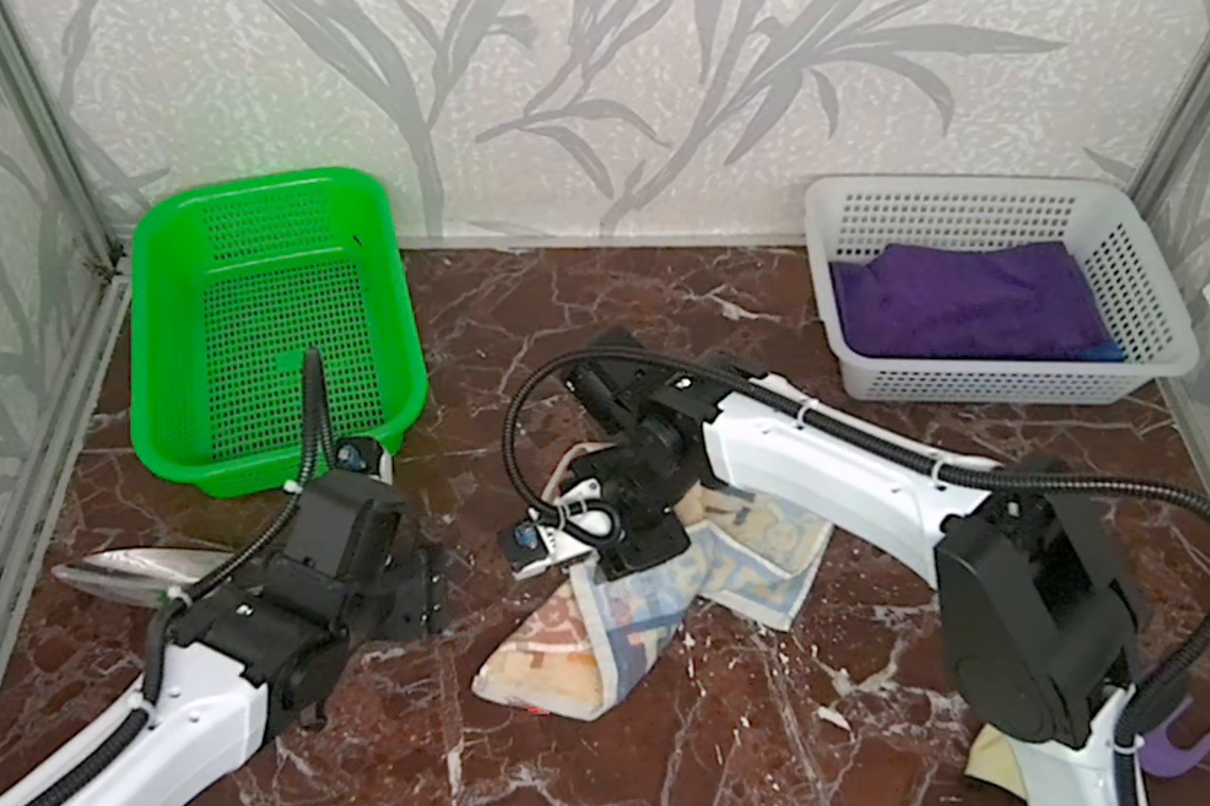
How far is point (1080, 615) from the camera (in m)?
0.555
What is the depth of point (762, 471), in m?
0.658
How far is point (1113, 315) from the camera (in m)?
1.122
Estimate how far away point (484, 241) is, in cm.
125.8
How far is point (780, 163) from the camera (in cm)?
121.0
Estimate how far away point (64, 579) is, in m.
0.966
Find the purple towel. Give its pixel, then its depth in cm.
(1022, 297), 115.2 cm
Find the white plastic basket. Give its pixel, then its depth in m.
(1094, 216), 1.171 m
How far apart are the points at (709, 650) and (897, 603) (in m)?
0.178
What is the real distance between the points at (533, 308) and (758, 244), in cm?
27.7
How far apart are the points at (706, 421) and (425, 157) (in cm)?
62.9
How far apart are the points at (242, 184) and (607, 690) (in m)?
0.687
